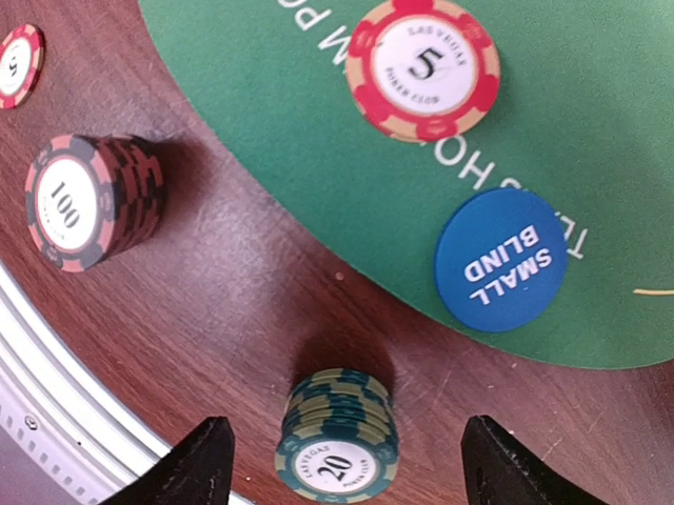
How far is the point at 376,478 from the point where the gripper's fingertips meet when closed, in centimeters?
2.2

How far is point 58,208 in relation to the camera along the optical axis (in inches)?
3.13

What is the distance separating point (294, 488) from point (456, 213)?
0.11 metres

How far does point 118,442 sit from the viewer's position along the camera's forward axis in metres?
0.14

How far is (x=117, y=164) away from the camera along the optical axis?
83mm

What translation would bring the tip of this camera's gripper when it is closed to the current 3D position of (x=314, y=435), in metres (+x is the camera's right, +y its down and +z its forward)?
(-0.010, 0.001, 0.005)

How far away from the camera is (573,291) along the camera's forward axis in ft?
0.37

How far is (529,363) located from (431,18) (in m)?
0.12

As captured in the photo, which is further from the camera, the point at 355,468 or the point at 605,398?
the point at 605,398

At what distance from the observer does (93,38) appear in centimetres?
9.9

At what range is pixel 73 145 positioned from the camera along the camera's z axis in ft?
0.25

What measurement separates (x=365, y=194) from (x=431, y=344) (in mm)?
58

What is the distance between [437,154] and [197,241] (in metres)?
0.08

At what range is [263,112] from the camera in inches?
4.07

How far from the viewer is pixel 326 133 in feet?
0.34

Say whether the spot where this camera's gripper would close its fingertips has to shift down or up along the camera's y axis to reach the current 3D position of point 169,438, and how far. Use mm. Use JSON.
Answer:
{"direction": "down", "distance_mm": 33}

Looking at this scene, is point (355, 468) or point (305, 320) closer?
point (355, 468)

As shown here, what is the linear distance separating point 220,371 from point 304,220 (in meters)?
0.07

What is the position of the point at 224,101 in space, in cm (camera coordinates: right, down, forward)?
(-3.7, -4.7, 10.3)

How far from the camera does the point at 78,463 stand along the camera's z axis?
14.6 cm

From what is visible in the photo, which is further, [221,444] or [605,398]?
[605,398]

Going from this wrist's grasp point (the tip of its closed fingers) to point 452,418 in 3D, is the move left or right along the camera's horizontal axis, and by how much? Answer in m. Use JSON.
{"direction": "right", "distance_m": 0.043}

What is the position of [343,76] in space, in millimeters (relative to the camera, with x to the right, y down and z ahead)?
(0, -53, 100)

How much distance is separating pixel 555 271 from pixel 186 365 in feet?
0.46

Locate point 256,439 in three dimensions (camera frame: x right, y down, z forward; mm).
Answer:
(-36, 80, 135)
